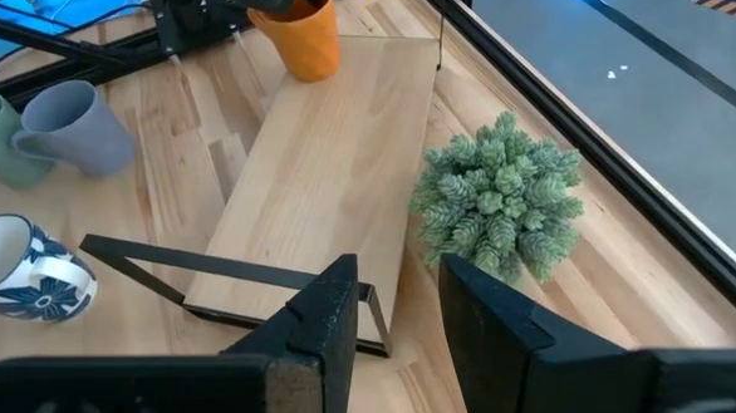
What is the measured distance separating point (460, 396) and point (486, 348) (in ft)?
1.05

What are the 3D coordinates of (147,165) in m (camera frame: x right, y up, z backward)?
(-0.297, 0.056, -0.540)

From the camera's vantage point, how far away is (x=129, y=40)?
660 mm

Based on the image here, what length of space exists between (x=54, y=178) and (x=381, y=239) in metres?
0.47

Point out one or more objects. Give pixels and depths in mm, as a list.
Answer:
- board (317, 187): 437 mm
- orange mug (304, 32): 457 mm

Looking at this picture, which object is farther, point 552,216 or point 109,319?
point 109,319

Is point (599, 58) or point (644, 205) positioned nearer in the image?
point (644, 205)

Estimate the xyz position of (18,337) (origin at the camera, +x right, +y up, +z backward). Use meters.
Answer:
(-0.375, -0.140, -0.429)

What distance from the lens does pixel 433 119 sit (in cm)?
52.7

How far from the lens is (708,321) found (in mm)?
369

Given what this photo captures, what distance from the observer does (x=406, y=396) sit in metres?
0.36

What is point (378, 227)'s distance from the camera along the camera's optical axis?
404 mm

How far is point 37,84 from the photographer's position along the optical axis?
0.64 metres

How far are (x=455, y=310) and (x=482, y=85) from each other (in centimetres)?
51.2

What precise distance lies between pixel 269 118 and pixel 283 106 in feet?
0.08

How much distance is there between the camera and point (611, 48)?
1.75m

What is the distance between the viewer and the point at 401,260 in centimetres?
38.9

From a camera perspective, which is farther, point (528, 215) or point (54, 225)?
point (54, 225)
